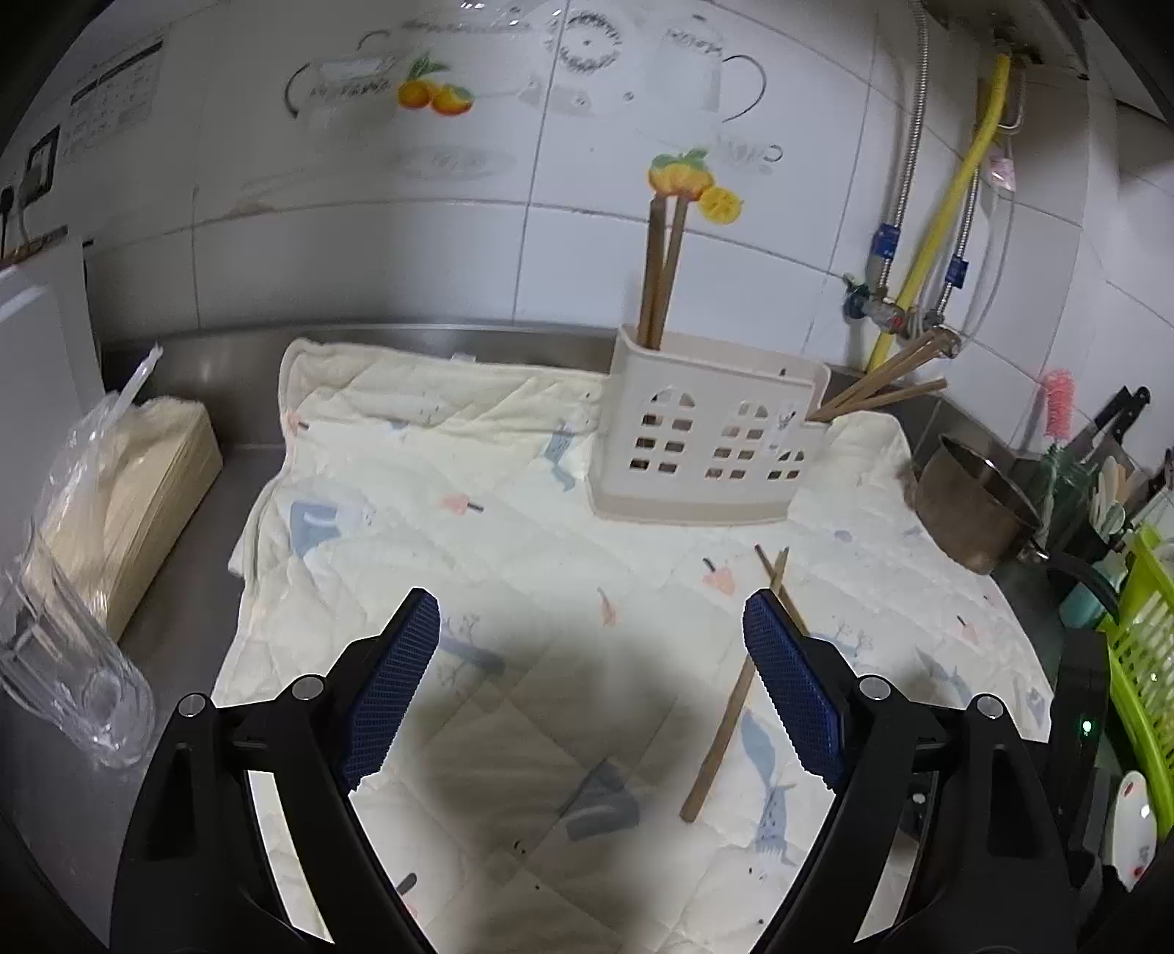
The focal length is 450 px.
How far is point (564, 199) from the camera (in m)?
0.337
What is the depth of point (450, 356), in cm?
36.6
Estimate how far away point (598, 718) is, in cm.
22.3
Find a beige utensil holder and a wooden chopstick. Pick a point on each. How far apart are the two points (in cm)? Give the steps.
Beige utensil holder: pixel (706, 435), depth ≈ 32.6 cm
Wooden chopstick: pixel (654, 256), depth ≈ 23.2 cm
Difference across the image ≈ 10.6 cm
Depth difference = 32.6 - 23.2 = 9.4 cm
Total distance = √(difference across the image² + depth difference²) = √(10.6² + 9.4²) = 14.2 cm
